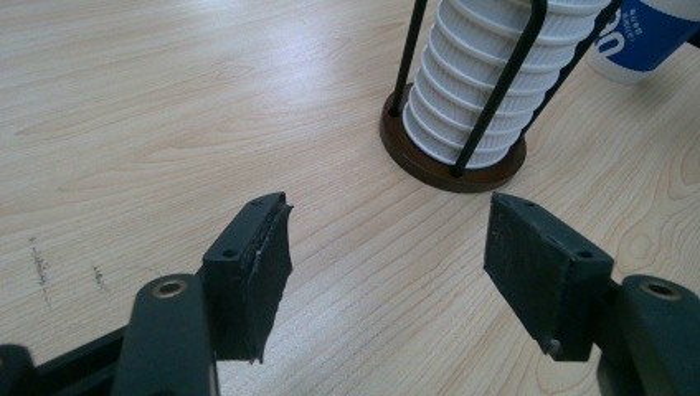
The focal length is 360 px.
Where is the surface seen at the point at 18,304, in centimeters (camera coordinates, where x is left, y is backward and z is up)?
(15.0, -16.1, -4.8)

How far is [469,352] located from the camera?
17.8 centimetres

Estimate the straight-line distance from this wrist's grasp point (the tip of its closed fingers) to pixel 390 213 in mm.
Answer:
108

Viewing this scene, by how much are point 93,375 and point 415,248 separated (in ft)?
0.553

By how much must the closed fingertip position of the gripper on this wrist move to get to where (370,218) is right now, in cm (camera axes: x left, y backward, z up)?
(-0.2, -10.3, -0.5)

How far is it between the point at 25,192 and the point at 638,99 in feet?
1.595

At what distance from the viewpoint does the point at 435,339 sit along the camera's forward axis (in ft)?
0.588

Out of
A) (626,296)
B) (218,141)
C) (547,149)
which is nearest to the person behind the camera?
(626,296)

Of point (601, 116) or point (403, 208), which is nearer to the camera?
point (403, 208)

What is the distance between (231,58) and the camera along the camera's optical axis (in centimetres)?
28.9

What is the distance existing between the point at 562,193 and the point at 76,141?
0.322 metres

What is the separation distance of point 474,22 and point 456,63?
2.3 centimetres

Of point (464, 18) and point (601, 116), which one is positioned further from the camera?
point (601, 116)

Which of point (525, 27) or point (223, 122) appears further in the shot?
point (223, 122)

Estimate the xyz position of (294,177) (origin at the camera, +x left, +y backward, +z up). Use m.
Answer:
(0.035, -0.226, 0.013)

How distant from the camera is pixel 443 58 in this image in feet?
0.641

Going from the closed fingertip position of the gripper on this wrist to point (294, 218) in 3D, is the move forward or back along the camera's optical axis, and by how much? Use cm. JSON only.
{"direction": "forward", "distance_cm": 9.5}

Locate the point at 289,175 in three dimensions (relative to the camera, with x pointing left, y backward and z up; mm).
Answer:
(39, -227, 14)

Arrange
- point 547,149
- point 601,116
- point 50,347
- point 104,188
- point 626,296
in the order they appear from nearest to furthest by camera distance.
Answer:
1. point 626,296
2. point 50,347
3. point 104,188
4. point 547,149
5. point 601,116

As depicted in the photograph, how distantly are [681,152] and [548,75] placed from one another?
0.214m

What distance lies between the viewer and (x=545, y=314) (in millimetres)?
74

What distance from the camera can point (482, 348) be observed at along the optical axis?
0.180m

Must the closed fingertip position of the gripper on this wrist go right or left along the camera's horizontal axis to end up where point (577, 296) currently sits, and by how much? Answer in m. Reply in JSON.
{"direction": "right", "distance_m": 0.034}

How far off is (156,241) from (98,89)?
0.447 ft

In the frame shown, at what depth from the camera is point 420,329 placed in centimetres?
18.1

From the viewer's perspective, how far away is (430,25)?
0.366 meters

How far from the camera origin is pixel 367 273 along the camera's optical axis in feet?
0.640
